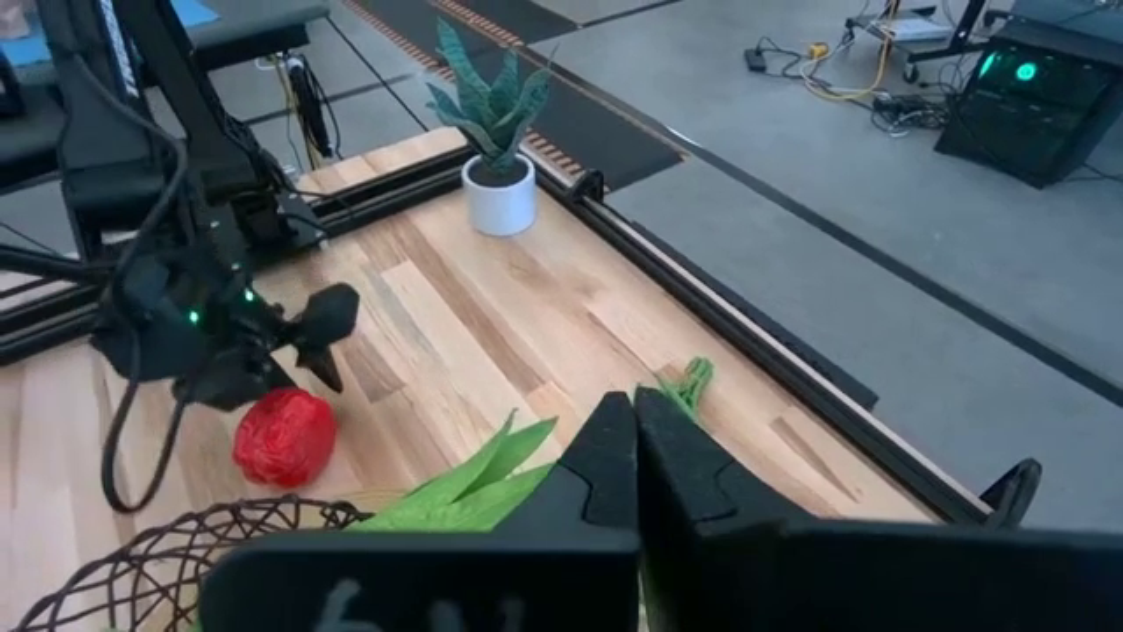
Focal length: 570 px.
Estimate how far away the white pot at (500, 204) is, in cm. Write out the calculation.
Real size ~ 9.0 cm
Edges: (468, 197), (534, 194)
Apparent size = sqrt((534 - 468)**2 + (197 - 194)**2) = 66 px
Distance = focal length * real size / apparent size = 570 * 9.0 / 66 = 77.7 cm
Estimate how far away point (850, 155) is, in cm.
263.4
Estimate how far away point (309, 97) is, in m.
1.45
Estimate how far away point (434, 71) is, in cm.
326.4
